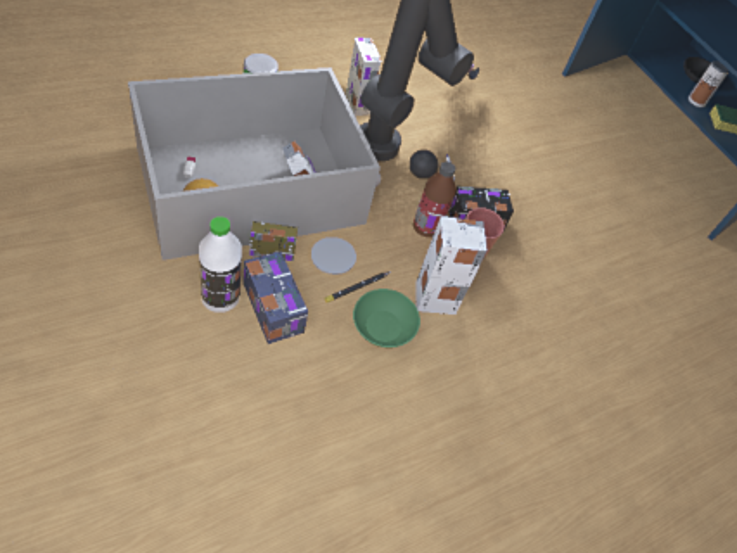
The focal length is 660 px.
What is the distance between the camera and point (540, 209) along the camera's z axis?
58.68 inches

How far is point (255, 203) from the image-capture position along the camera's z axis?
3.960 feet

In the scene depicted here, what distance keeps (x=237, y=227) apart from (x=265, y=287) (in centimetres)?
15.2

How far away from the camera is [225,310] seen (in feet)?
3.97

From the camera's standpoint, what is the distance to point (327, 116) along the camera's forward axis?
4.758 ft

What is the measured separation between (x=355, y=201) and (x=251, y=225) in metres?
0.20

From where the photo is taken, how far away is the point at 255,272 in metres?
1.18

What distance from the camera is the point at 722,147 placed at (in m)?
1.74

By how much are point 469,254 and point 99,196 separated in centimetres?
72.3

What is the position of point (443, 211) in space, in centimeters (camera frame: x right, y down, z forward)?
(15.2, -13.1, 132.3)

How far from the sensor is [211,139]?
4.723 feet

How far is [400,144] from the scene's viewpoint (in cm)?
149.3

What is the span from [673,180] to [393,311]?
35.00 inches

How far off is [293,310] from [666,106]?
1325 millimetres

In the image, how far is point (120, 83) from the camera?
1.50 meters

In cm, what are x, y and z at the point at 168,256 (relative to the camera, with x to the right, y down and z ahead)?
(-36.4, -3.8, 125.0)

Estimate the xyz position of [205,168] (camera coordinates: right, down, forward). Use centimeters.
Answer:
(-33.7, -22.5, 139.4)

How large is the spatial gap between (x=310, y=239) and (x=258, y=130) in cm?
30.6
